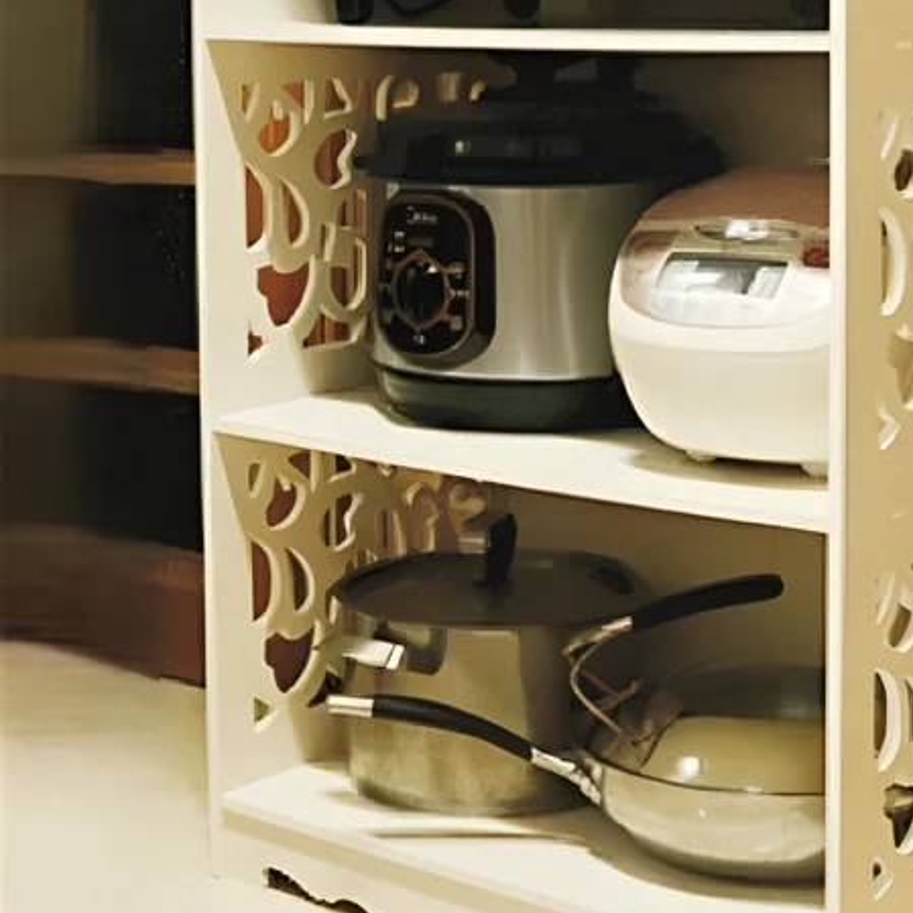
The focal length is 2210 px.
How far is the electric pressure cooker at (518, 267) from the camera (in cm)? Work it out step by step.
Edges: (539, 56), (539, 432)
Physical size ~ 29.6 cm
Size in pixels = 432 - 56 = 376 px
Distance = focal length * physical size / size in pixels = 2210 * 29.6 / 376 = 174.0 cm
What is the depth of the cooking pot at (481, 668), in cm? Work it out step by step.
Edges: (333, 594), (650, 594)
Physical size ~ 25.5 cm
Size in pixels = 650 - 333 = 317 px
Distance = focal length * physical size / size in pixels = 2210 * 25.5 / 317 = 177.8 cm
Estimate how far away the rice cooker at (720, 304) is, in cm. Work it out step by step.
Edges: (739, 170), (738, 463)
Physical size ~ 20.8 cm
Size in pixels = sqrt((739 - 738)**2 + (463 - 170)**2) = 293 px
Distance = focal length * physical size / size in pixels = 2210 * 20.8 / 293 = 156.9 cm
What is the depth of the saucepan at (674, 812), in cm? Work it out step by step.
Edges: (328, 710), (824, 744)
Physical size ~ 36.5 cm
Size in pixels = sqrt((824 - 328)**2 + (744 - 710)**2) = 497 px
Distance = focal length * physical size / size in pixels = 2210 * 36.5 / 497 = 162.3 cm
